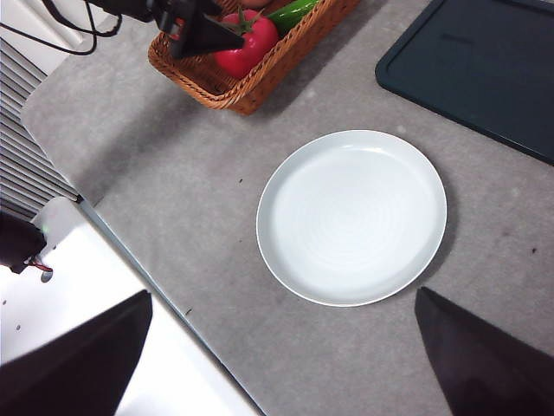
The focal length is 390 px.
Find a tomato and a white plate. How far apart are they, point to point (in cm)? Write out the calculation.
Tomato: pixel (258, 30), depth ≈ 46.1 cm
White plate: pixel (351, 221), depth ≈ 38.9 cm
Difference in the image plane ≈ 24.2 cm
Depth difference = 46.1 - 38.9 = 7.2 cm
Total distance = sqrt(difference in the image plane^2 + depth difference^2) = sqrt(24.2^2 + 7.2^2) = 25.2 cm
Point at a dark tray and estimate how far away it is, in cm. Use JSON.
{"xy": [473, 60], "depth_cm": 41.4}
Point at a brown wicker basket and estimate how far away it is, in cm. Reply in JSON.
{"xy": [281, 58], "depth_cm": 44.5}
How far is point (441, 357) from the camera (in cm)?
10.6
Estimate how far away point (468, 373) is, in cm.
9.3
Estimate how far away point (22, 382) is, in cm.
7.3
